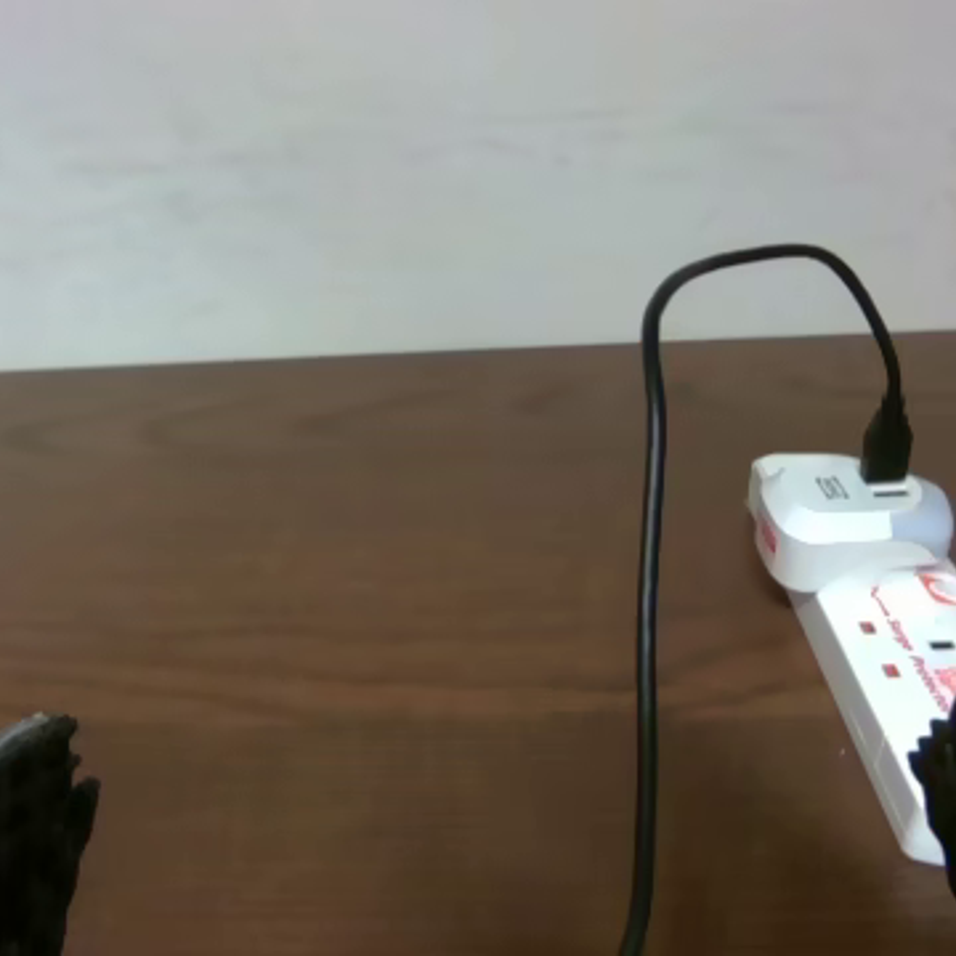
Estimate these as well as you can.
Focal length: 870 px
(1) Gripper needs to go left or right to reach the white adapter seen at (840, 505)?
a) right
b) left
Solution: a) right
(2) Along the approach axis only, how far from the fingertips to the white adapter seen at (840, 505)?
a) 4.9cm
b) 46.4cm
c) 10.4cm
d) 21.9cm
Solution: d) 21.9cm
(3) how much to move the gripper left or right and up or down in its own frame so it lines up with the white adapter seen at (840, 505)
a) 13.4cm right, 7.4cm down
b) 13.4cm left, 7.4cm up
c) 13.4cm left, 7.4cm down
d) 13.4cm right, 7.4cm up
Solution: a) 13.4cm right, 7.4cm down
